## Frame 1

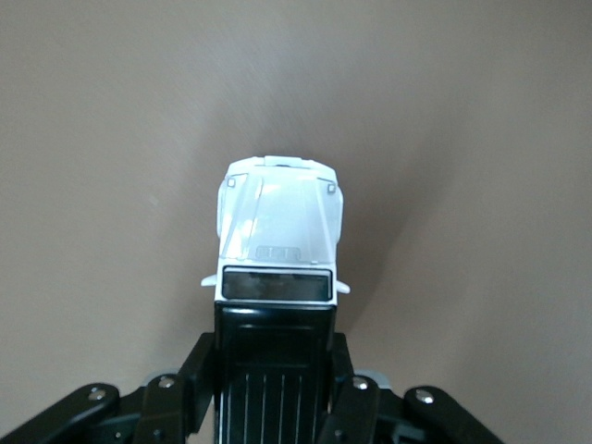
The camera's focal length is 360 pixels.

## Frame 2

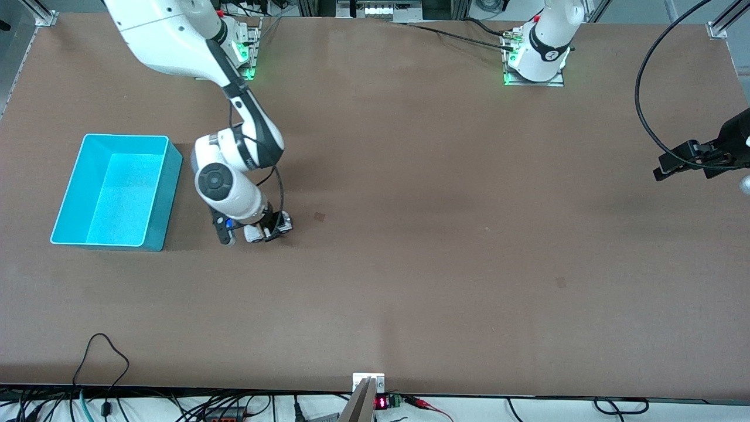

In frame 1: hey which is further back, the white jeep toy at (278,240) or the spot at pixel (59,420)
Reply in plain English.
The white jeep toy at (278,240).
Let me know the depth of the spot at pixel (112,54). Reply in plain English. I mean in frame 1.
169 millimetres from the camera.
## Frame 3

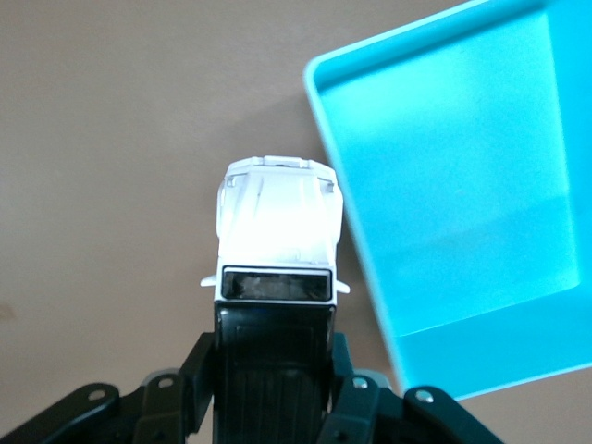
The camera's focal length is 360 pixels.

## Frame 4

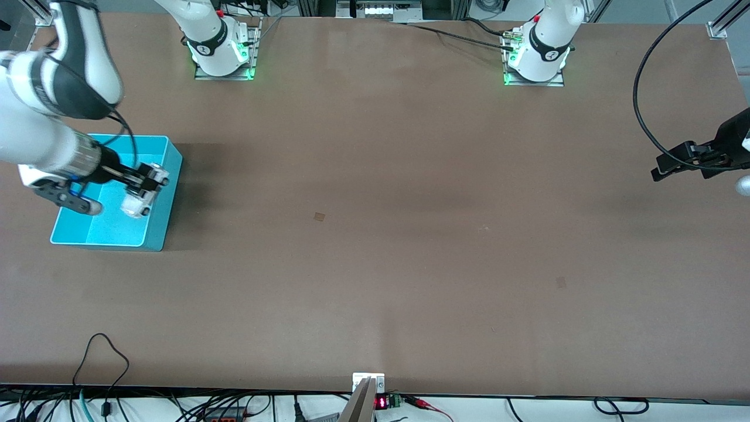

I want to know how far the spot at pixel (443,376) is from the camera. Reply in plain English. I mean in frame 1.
Maybe 206 millimetres.
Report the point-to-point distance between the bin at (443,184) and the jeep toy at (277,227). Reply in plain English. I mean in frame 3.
Around 288 millimetres.
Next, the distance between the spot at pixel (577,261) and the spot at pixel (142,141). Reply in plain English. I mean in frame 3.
Somewhere around 486 millimetres.
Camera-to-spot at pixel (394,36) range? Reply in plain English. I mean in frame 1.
It's 173 millimetres away.
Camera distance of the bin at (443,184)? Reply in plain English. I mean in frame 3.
Maybe 373 millimetres.
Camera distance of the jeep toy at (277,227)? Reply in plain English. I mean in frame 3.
The depth is 137 millimetres.
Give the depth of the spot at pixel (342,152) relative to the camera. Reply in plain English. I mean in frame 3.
364 millimetres.
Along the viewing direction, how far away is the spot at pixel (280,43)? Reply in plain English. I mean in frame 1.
Roughly 171 millimetres from the viewpoint.
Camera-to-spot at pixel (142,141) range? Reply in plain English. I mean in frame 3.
That's 363 millimetres.
